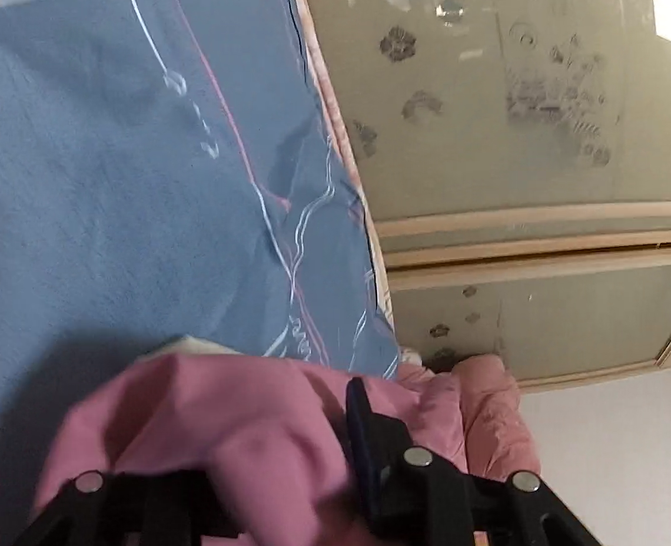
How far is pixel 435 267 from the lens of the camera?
1.14 m

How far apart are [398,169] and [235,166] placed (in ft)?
2.43

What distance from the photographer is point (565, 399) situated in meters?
1.46

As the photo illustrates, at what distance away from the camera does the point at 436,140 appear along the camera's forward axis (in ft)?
2.75

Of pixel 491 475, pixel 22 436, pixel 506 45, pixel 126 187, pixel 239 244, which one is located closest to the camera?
pixel 22 436

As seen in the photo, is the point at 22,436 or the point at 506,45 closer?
the point at 22,436

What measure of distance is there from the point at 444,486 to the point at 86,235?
0.14m

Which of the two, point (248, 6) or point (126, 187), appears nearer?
point (126, 187)

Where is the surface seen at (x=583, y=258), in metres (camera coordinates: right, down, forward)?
(0.825, -0.064, 1.004)

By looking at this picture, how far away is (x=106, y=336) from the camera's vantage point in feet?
0.38

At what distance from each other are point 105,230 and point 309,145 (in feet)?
1.17

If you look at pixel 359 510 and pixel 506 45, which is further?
pixel 506 45

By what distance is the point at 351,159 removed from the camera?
0.77 m

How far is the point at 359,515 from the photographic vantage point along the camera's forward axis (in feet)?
0.24

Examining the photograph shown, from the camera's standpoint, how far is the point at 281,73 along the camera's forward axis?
37.0cm

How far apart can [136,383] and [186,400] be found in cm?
2.5

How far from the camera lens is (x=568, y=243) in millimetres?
992

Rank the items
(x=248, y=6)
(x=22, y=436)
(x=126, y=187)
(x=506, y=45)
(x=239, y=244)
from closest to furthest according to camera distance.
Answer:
(x=22, y=436), (x=126, y=187), (x=239, y=244), (x=248, y=6), (x=506, y=45)

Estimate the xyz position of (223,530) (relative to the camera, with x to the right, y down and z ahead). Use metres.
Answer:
(-0.025, 0.059, 0.065)

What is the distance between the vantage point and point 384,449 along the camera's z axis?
82 millimetres

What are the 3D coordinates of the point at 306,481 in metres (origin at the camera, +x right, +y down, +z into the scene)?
(-0.006, 0.048, 0.074)

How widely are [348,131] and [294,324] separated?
682 millimetres

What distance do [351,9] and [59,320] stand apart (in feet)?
2.66
